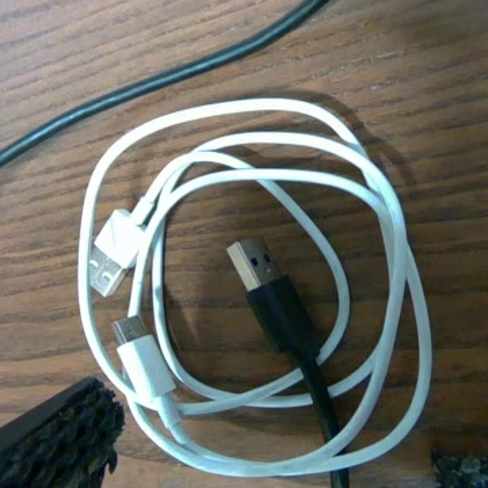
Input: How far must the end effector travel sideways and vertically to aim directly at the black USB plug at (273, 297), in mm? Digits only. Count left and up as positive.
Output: (9, 9)
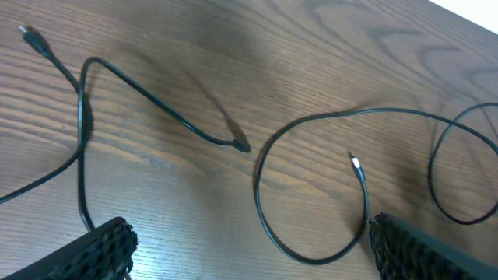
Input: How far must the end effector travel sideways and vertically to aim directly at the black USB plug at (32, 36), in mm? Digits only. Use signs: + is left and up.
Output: (206, 56)
